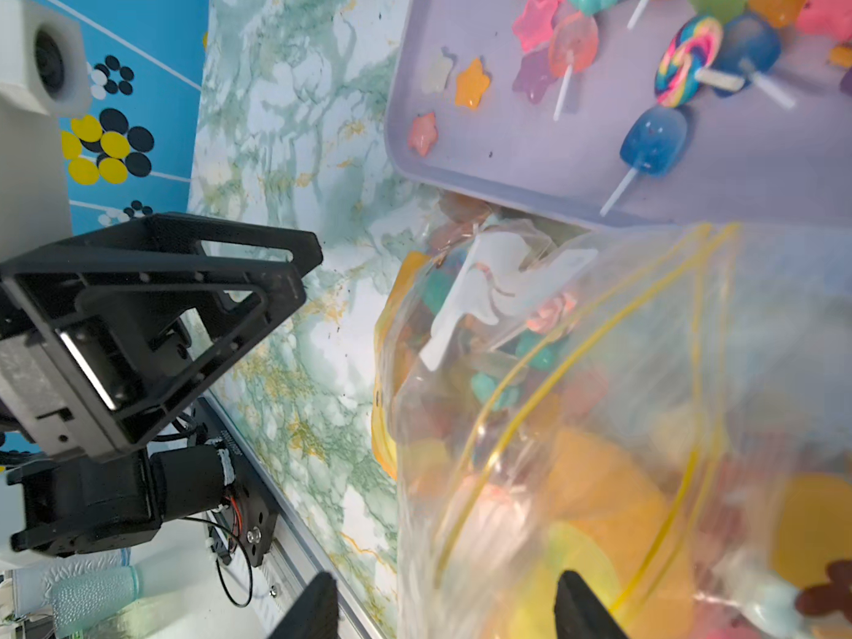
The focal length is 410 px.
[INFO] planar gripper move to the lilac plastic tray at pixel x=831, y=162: 0.127 m right, 0.082 m up
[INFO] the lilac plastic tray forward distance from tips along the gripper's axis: 0.084 m
